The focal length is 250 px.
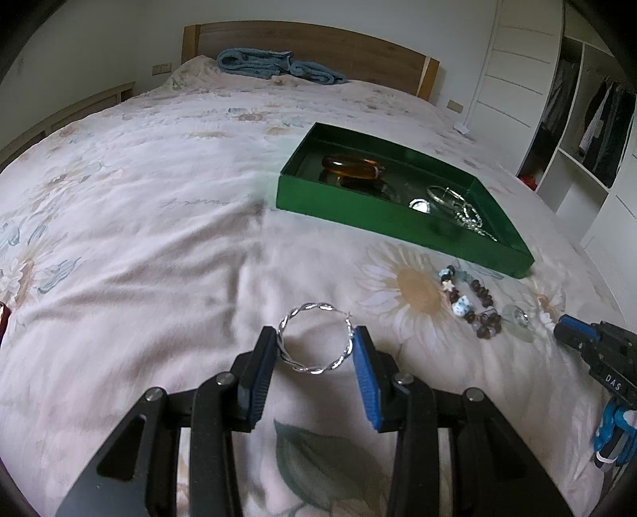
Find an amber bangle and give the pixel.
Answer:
(352, 165)

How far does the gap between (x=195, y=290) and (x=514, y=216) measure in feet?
1.671

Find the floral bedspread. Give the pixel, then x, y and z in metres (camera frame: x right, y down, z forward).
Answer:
(159, 239), at (-0.121, -0.022, 0.161)

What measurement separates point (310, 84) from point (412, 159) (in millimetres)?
1122

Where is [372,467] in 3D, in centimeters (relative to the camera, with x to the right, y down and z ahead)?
(2.8, 9.9, 8.9)

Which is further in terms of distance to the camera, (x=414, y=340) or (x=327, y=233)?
(x=327, y=233)

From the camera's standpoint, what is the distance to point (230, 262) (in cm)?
16.1

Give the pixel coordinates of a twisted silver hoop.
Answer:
(315, 343)

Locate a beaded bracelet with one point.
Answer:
[472, 304]

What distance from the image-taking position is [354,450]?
95mm

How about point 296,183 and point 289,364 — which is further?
point 296,183

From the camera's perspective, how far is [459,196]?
1.027 ft

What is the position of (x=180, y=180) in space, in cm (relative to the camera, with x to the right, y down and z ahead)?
(-14.3, -9.2, 22.0)

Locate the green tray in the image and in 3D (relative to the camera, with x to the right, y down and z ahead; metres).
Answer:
(382,209), at (0.057, -0.050, 0.199)

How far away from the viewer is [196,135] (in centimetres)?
32.1

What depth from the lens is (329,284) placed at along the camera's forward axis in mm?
164

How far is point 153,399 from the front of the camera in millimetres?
60

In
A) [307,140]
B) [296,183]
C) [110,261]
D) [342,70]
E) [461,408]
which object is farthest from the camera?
[342,70]

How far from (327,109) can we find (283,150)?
0.458 meters

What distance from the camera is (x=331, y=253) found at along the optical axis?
0.605 feet

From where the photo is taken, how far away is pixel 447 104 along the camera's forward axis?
1519 millimetres

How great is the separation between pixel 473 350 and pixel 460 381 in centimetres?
3.2
